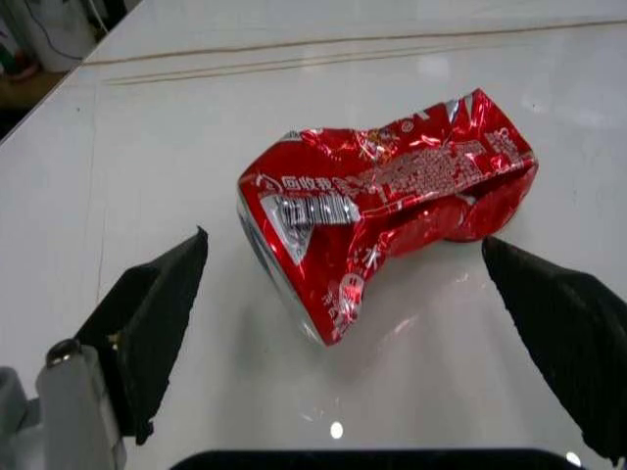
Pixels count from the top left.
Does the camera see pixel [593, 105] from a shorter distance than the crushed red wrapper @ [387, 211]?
No

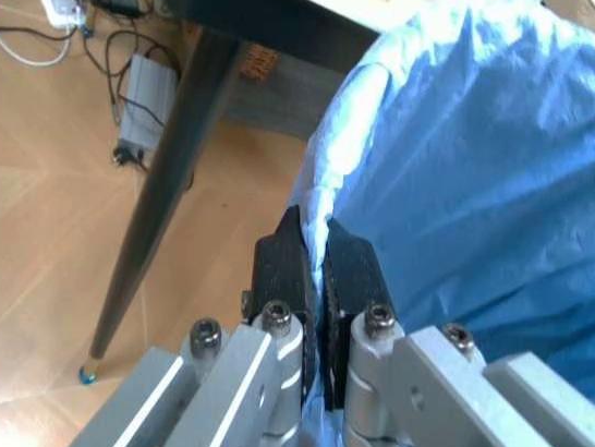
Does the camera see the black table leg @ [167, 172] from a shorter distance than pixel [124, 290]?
Yes

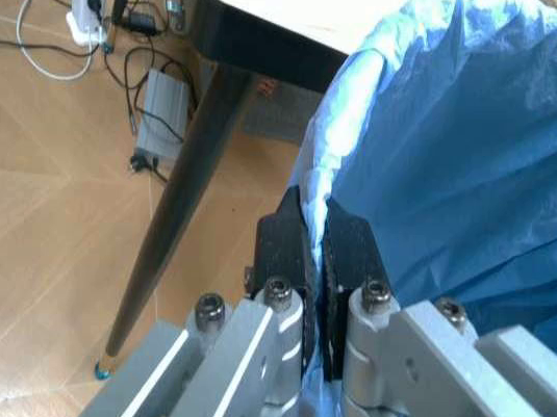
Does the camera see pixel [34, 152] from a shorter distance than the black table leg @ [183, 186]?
No

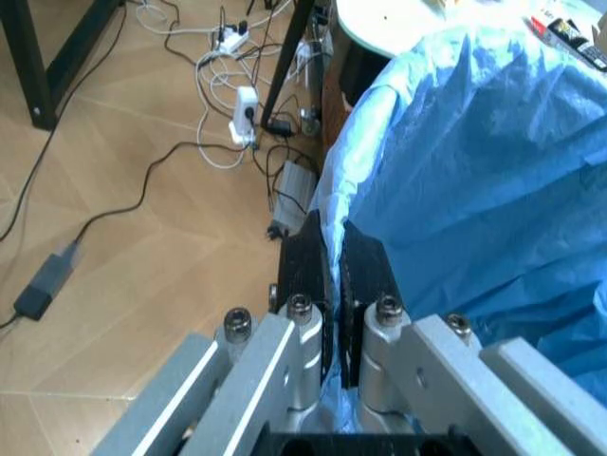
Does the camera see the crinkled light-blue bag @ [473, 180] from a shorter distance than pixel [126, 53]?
Yes

